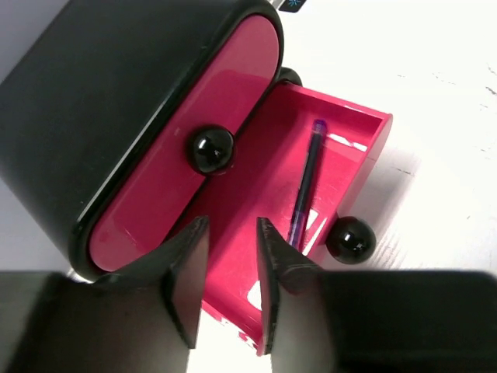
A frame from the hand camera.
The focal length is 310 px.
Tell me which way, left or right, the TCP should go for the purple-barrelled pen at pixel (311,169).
right

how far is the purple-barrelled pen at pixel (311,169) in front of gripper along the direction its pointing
about 77 millimeters

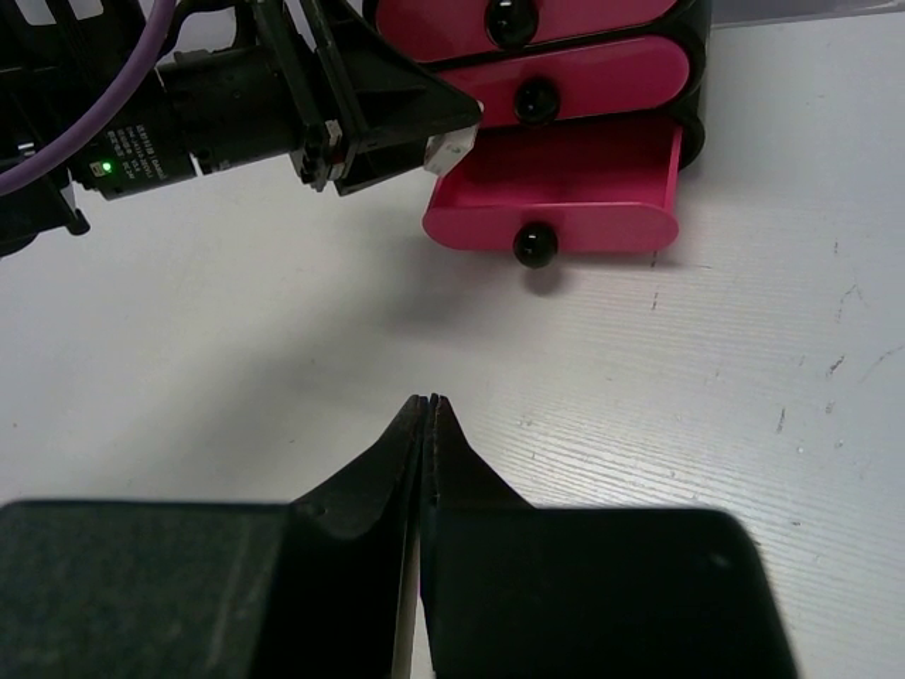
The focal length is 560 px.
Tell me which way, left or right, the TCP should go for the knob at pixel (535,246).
right

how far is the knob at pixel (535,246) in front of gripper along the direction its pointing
about 204 millimeters

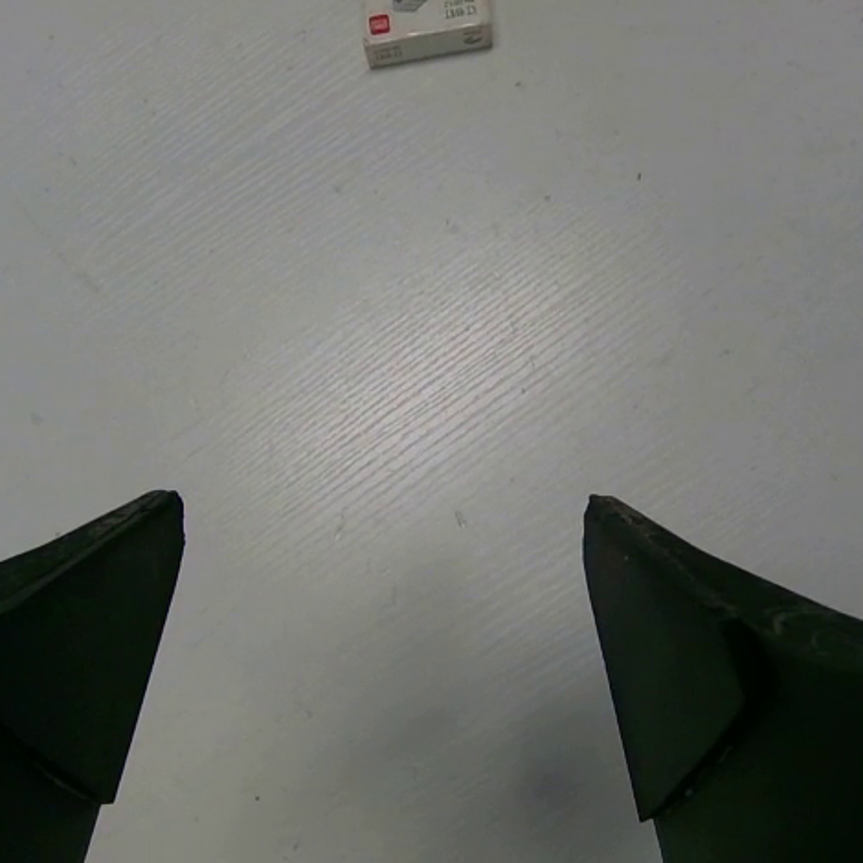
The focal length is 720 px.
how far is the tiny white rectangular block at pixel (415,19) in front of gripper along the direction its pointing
about 246 millimeters

